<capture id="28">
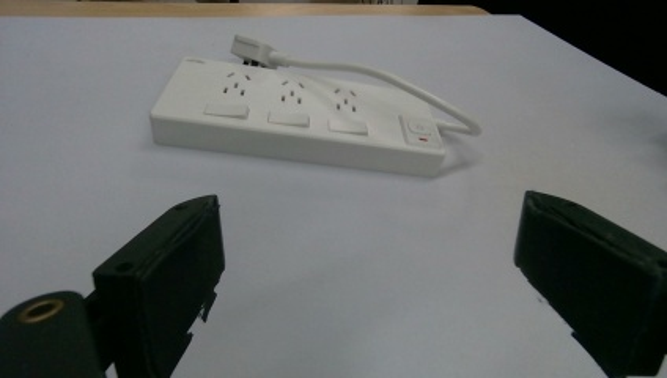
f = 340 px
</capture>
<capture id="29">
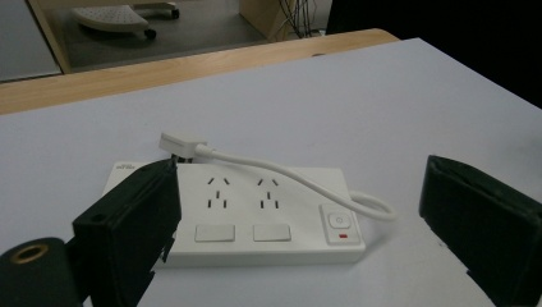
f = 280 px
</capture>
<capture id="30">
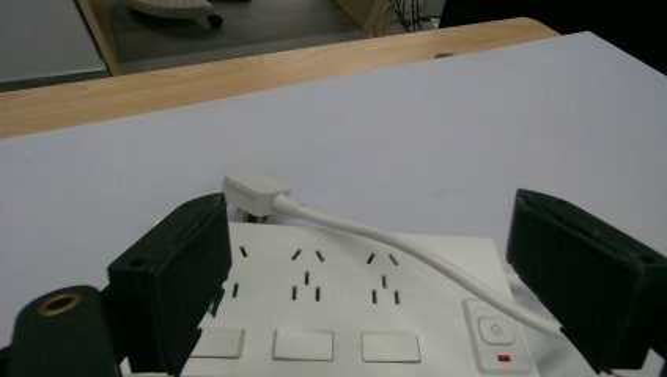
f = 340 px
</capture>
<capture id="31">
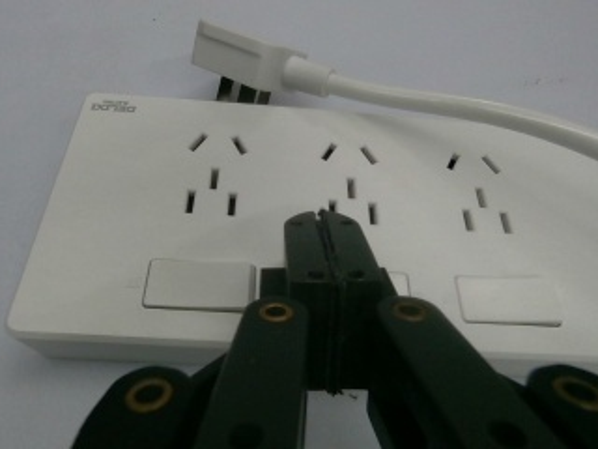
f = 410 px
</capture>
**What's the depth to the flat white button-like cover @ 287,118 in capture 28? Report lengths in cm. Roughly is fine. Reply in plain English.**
From the lens, the flat white button-like cover @ 287,118 in capture 28 is about 25 cm away.

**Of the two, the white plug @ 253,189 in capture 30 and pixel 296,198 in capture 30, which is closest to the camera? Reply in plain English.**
Between the white plug @ 253,189 in capture 30 and pixel 296,198 in capture 30, the one that comes first in depth is the white plug @ 253,189 in capture 30.

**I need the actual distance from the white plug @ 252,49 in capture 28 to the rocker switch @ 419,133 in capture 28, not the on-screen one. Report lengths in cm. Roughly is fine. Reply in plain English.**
Going straight from the white plug @ 252,49 in capture 28 to the rocker switch @ 419,133 in capture 28 covers 16 cm.

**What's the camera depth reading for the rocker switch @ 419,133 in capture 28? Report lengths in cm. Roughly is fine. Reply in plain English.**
Seen from the camera, the rocker switch @ 419,133 in capture 28 lies at a depth of 27 cm.

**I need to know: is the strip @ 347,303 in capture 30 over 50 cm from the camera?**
No

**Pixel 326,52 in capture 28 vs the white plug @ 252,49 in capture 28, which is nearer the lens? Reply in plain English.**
Checking pixel 326,52 in capture 28 against the white plug @ 252,49 in capture 28, the one with less depth is the white plug @ 252,49 in capture 28.

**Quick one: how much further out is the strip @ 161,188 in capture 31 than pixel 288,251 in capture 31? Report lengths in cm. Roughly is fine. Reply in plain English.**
The strip @ 161,188 in capture 31 sits deeper in the scene than pixel 288,251 in capture 31, by 4 cm.

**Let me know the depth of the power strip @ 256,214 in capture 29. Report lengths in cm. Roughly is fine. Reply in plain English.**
Relative to the camera, the power strip @ 256,214 in capture 29 sits at a depth of 23 cm.

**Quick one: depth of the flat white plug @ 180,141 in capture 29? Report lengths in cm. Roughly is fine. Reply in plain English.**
Looking through the camera, the flat white plug @ 180,141 in capture 29 is about 25 cm away.

